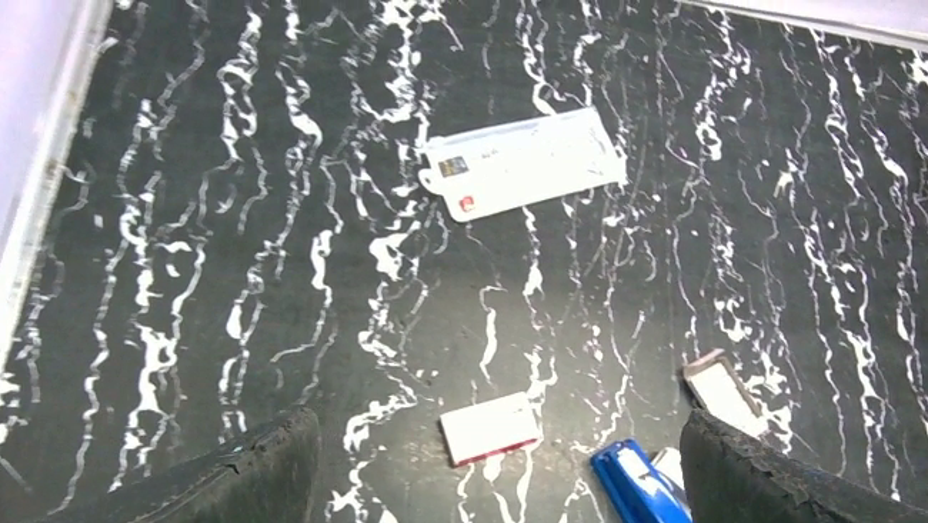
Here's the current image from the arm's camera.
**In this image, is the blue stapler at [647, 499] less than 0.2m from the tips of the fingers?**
No

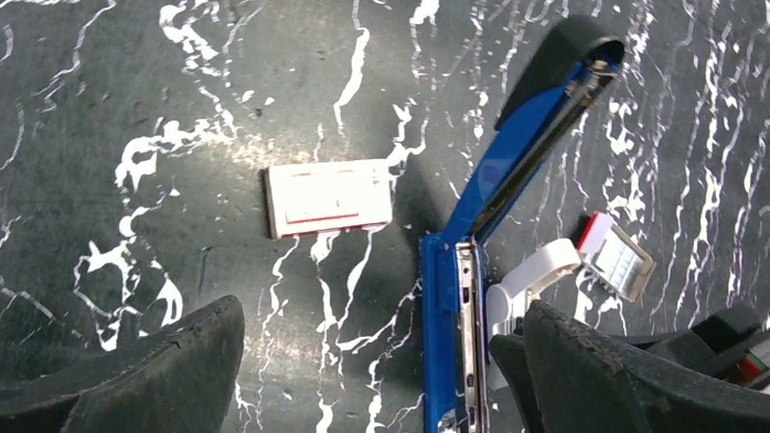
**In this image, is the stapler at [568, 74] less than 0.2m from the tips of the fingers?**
Yes

